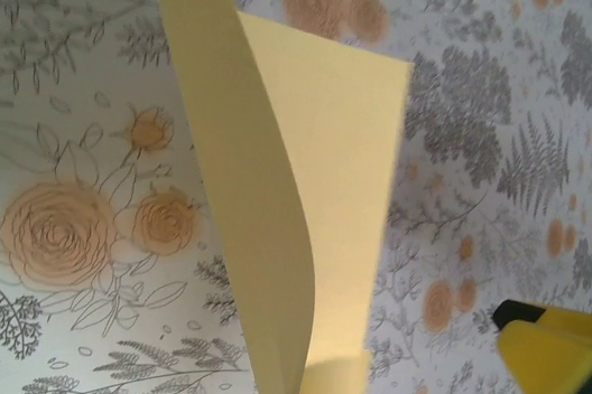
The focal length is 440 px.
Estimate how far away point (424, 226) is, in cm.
30.7
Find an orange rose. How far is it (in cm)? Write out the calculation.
Position in the image: (58, 234)
Endpoints: (57, 184), (57, 285)
Apparent span = 285 - 184 = 101 px
True span ≈ 3.8 cm
Depth = focal length · true span / apparent span = 440 · 3.8 / 101 = 16.6 cm
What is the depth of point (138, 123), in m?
0.178
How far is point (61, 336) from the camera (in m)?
0.167
